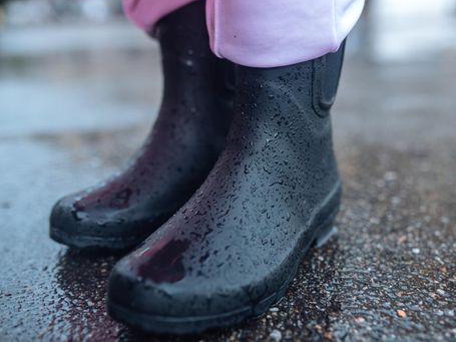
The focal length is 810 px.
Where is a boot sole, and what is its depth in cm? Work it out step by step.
Pixel: (238, 315)
Endpoints: (141, 329), (334, 229)
Size in pixels = √((334 - 141)² + (329 - 229)²) = 217 px
Real size ≈ 17.2 cm
Distance from the camera = focal length · real size / size in pixels = 810 · 17.2 / 217 = 64.2 cm
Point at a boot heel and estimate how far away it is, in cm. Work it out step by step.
Pixel: (326, 230)
Endpoints: (317, 247), (338, 207)
Size in pixels = √((338 - 317)² + (247 - 207)²) = 45 px
Real size ≈ 4.6 cm
Distance from the camera = focal length · real size / size in pixels = 810 · 4.6 / 45 = 82.8 cm
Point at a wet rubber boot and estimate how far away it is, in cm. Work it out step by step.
Pixel: (243, 211)
Endpoints: (160, 331), (343, 50)
Size in pixels = √((343 - 160)² + (331 - 50)²) = 335 px
Real size ≈ 28.5 cm
Distance from the camera = focal length · real size / size in pixels = 810 · 28.5 / 335 = 68.9 cm
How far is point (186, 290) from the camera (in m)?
0.625
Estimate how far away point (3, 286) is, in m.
0.741
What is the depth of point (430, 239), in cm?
82.9
